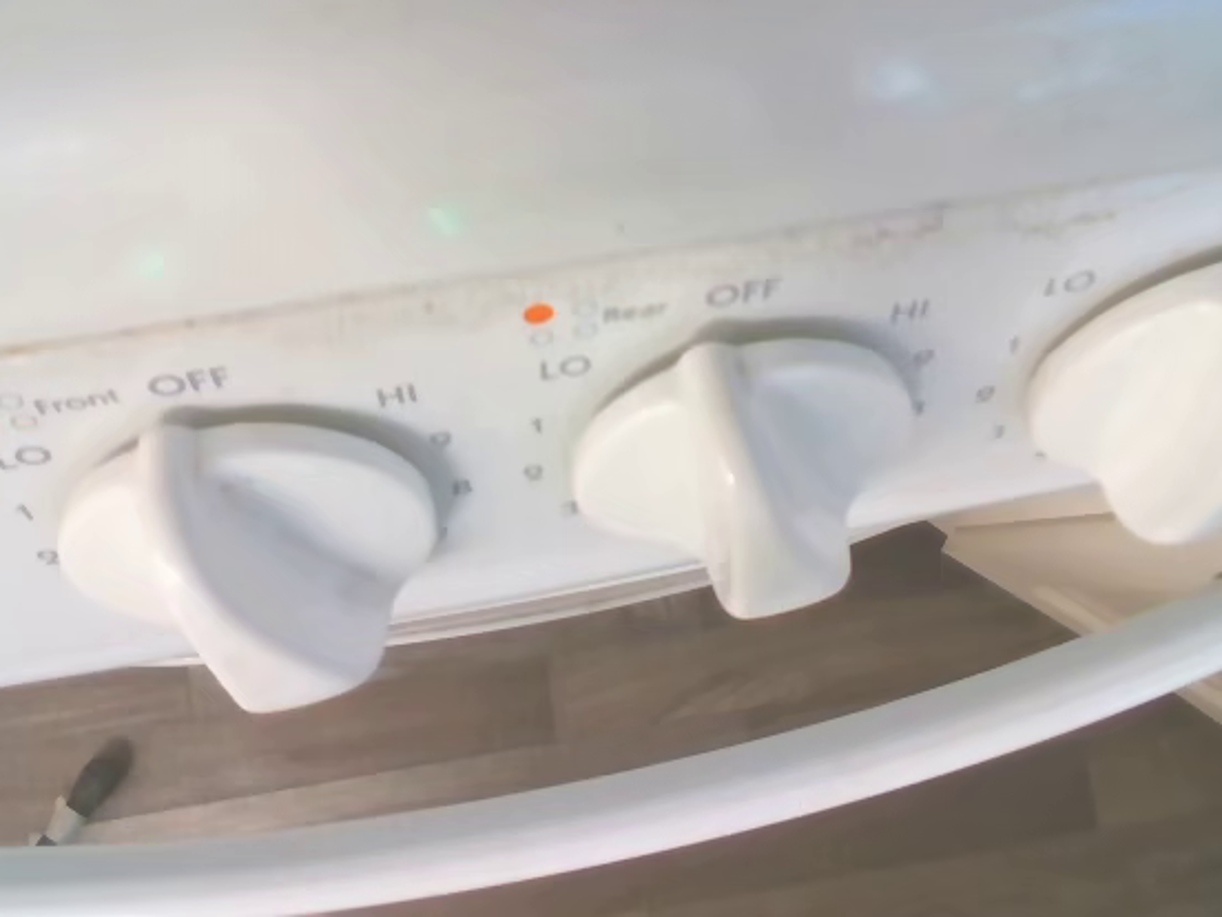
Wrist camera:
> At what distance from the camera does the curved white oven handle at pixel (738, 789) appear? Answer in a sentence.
The estimated depth of the curved white oven handle at pixel (738, 789) from the camera is 27.4 centimeters.
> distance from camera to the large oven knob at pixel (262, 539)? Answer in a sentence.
The camera is separated from the large oven knob at pixel (262, 539) by 17.1 centimeters.
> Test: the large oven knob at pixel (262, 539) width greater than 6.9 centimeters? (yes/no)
no
